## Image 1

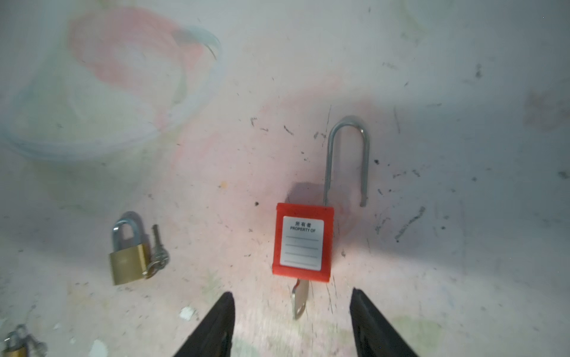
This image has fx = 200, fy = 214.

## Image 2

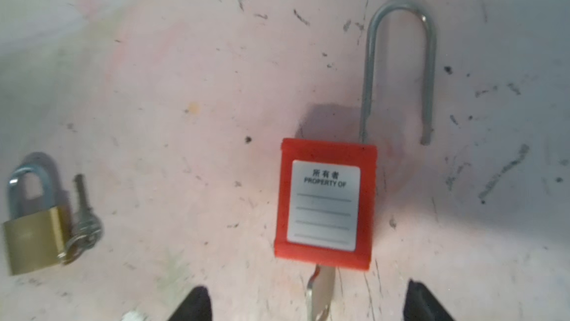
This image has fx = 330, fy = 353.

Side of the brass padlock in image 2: left.
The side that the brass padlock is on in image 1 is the left.
